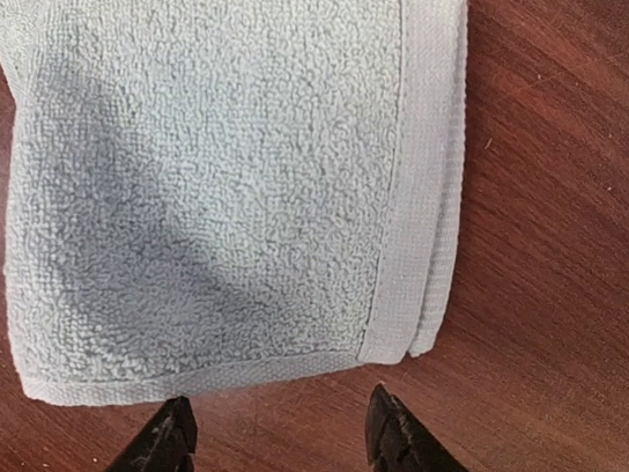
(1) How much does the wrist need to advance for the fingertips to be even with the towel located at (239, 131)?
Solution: ~1.9 in
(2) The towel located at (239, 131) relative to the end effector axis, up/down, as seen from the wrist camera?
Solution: 2.4 in up
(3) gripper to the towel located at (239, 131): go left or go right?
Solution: Left
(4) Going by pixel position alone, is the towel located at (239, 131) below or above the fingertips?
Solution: Above
